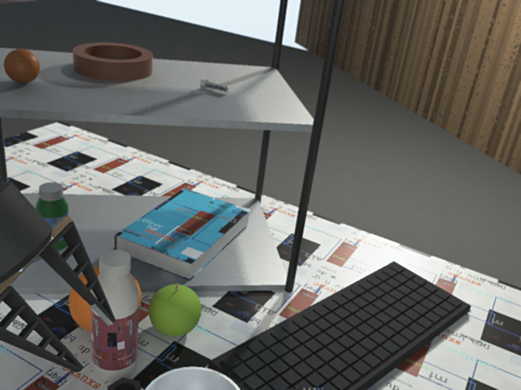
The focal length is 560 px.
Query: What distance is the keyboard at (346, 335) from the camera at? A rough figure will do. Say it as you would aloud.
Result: sixty-eight centimetres
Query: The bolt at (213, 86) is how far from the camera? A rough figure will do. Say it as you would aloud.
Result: seventy-three centimetres
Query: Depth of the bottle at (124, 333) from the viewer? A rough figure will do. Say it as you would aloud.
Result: fifty-seven centimetres
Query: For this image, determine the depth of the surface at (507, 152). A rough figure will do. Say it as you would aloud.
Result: three hundred two centimetres
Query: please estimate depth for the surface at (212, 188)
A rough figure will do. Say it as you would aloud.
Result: one hundred two centimetres
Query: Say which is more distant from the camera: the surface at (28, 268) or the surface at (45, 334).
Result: the surface at (28, 268)
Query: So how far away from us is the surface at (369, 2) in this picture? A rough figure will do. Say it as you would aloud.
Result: four hundred eleven centimetres
